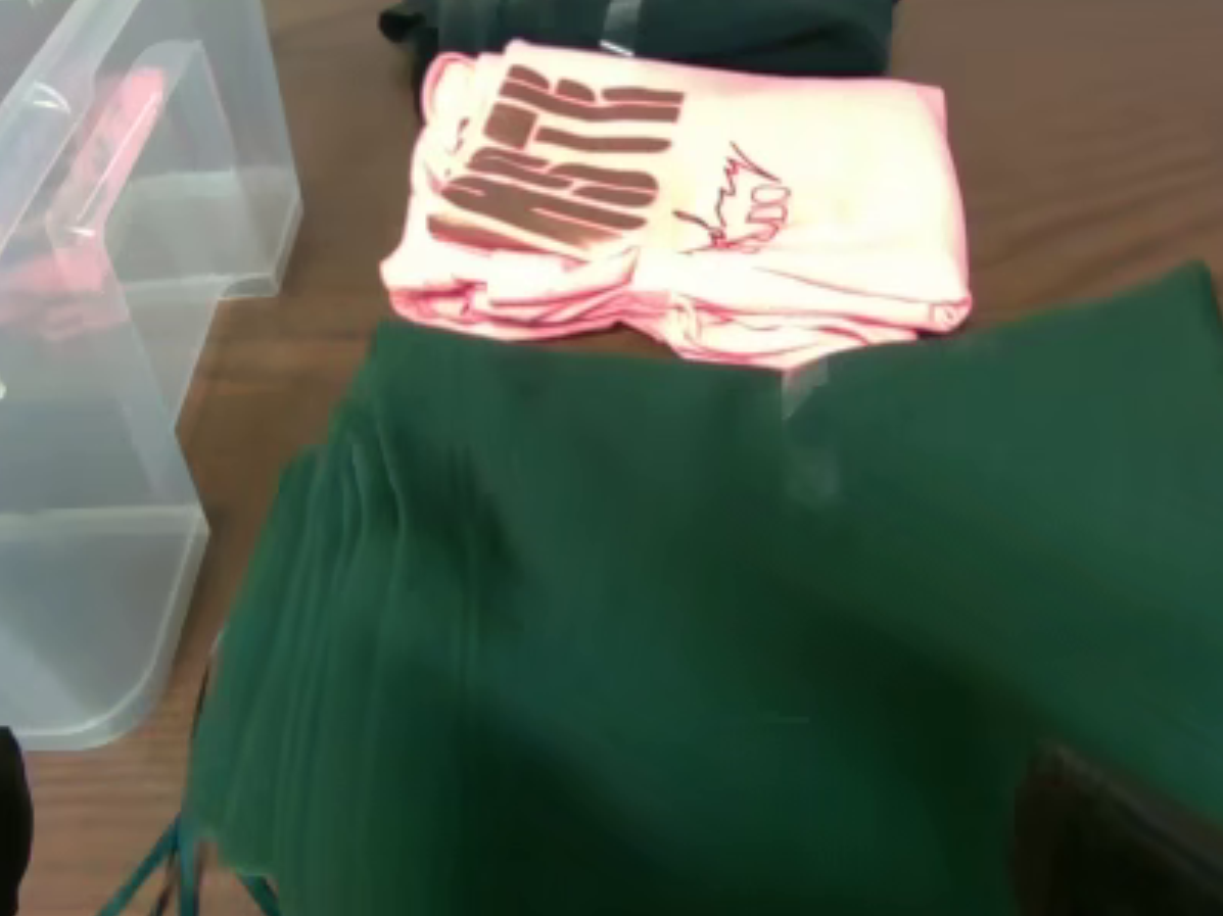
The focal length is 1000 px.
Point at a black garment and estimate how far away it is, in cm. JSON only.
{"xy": [792, 16], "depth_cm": 38.0}
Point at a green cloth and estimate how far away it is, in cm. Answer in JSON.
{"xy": [669, 638], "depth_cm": 21.3}
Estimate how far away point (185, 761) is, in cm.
24.0
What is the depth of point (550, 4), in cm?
40.7
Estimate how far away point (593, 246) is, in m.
0.299
